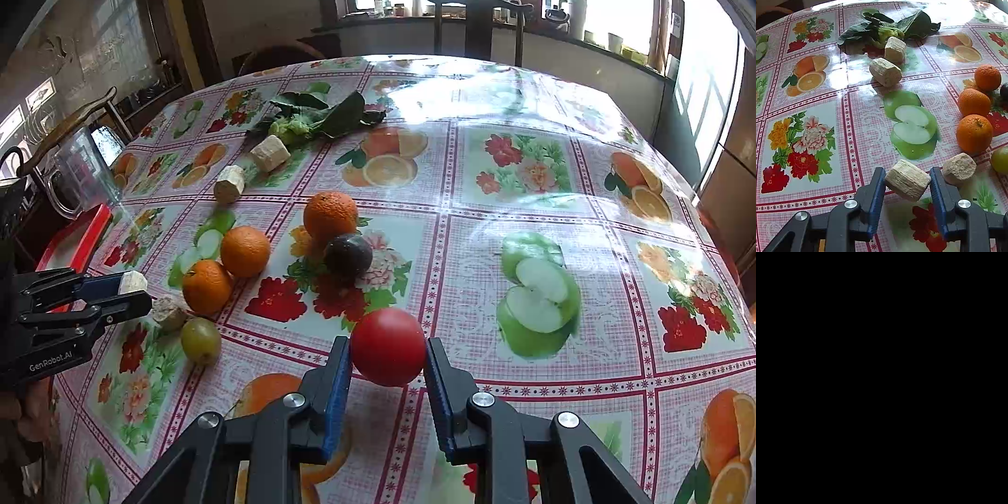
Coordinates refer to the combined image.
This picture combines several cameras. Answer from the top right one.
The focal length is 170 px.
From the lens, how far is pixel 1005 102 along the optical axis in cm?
17.1

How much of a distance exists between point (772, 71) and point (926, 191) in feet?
1.00

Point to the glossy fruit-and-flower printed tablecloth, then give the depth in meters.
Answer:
(811, 140), 0.165 meters

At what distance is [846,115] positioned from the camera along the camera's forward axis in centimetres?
18.0

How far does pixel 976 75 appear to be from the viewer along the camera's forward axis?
180 millimetres

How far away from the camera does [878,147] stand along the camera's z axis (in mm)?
154

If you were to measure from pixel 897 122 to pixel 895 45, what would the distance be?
0.11m

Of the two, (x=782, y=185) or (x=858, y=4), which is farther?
(x=858, y=4)

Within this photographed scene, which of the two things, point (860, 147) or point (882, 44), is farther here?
point (882, 44)

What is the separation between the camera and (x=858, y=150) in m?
0.15

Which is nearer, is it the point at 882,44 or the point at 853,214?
the point at 853,214

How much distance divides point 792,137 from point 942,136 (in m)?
0.16

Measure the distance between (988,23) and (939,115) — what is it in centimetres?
30.9

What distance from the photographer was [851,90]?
201mm

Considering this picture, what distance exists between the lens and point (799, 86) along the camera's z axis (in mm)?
220

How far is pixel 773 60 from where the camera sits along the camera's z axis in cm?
25.8

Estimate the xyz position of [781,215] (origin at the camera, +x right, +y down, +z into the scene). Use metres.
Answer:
(-0.097, 0.081, 0.121)

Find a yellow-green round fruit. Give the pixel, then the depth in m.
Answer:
[1005,159], 0.111 m

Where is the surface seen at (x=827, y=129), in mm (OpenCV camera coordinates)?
(-57, 4, 171)
